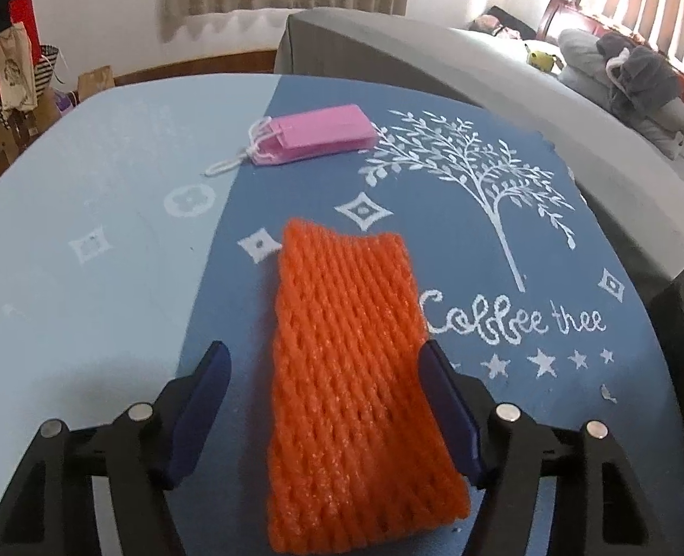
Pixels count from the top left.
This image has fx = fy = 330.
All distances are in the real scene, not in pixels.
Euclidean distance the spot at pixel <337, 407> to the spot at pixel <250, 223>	11 cm
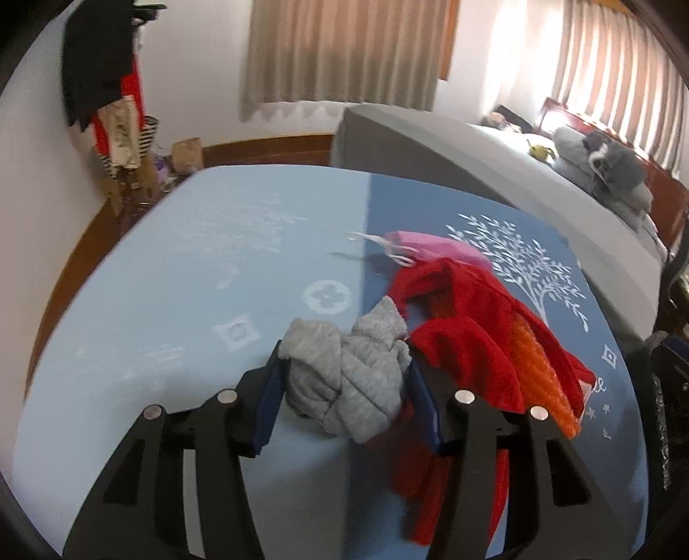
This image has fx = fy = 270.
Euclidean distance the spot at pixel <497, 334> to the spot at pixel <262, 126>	205 cm
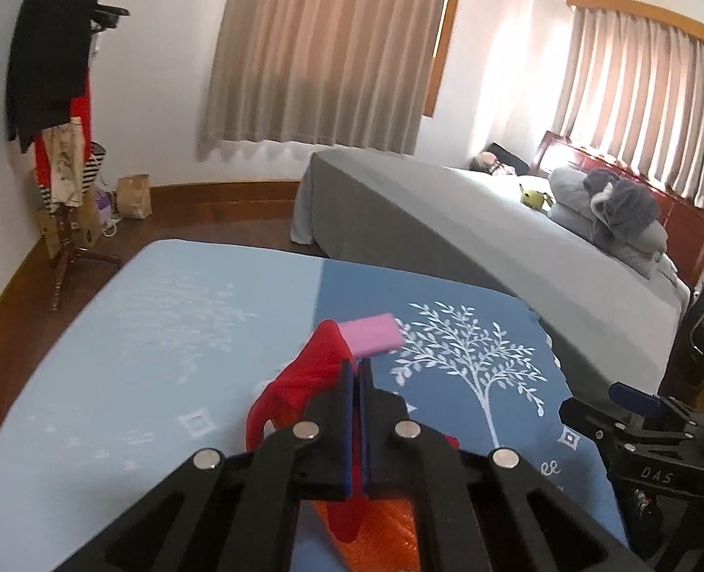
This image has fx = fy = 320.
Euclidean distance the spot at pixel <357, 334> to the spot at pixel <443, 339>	11 cm
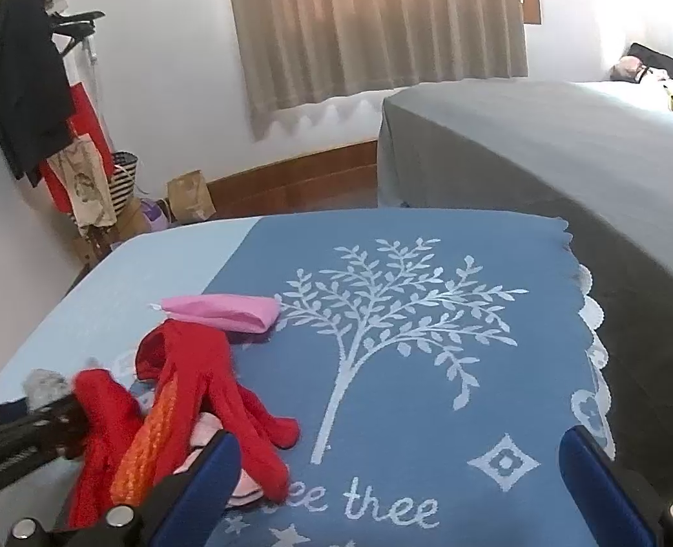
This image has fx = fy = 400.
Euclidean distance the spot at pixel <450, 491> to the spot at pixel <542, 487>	4 cm
